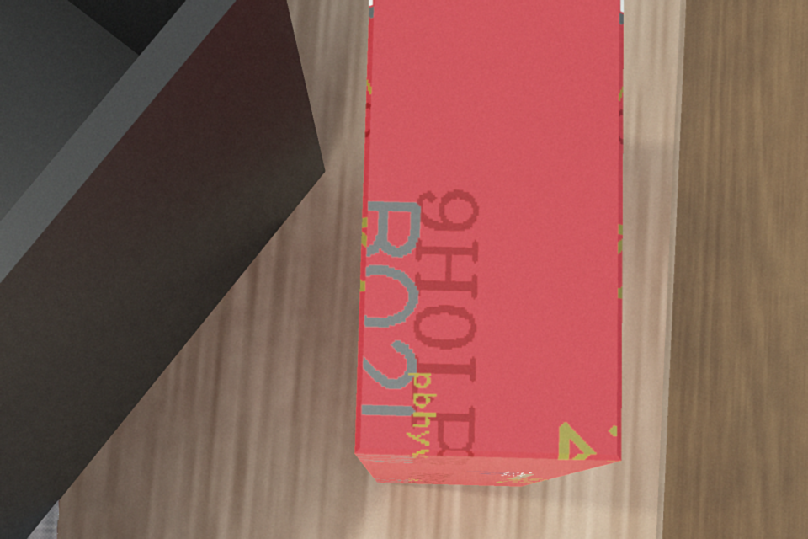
### the depth at the box seen at (491, 241), in cm?
22.9 cm

### the depth at the point at (169, 329), in cm?
39.4 cm

### the depth at the point at (459, 309), in cm?
22.8 cm

